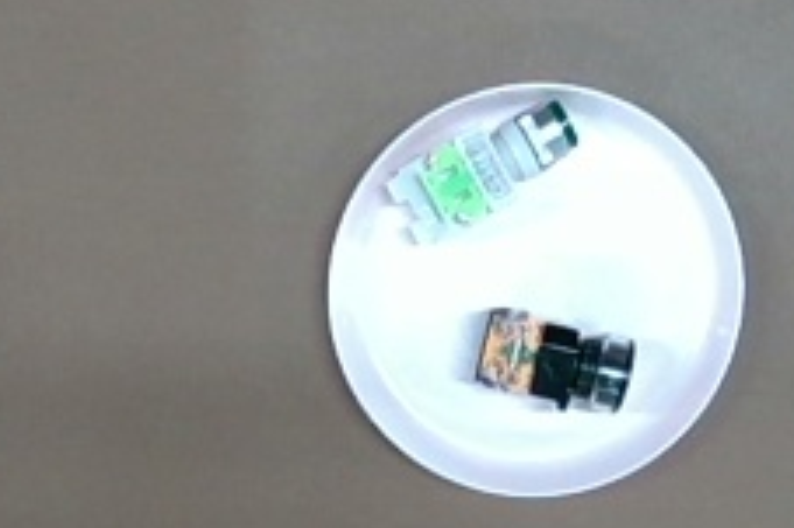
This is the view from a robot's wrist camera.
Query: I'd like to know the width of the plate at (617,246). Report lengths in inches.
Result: 7 in
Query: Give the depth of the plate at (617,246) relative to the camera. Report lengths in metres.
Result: 0.61 m
